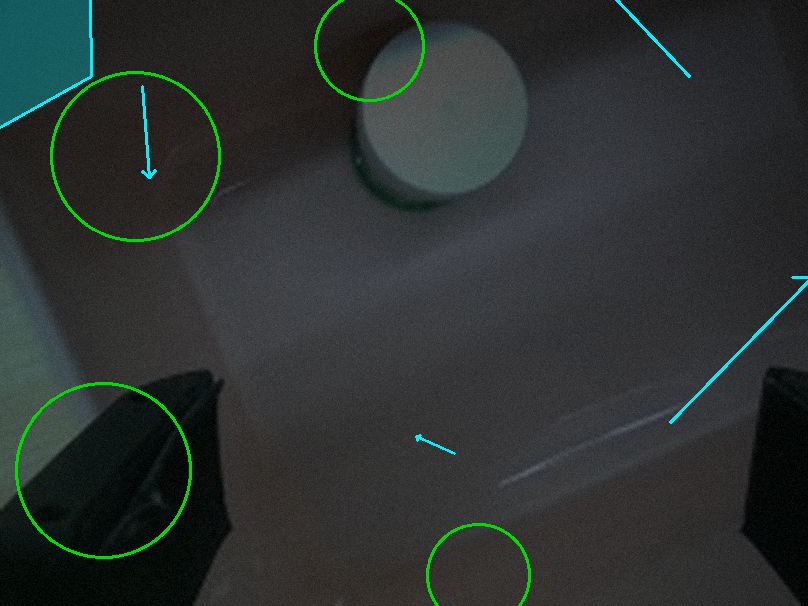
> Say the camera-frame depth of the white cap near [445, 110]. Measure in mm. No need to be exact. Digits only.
181
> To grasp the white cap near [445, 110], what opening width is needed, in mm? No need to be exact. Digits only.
41
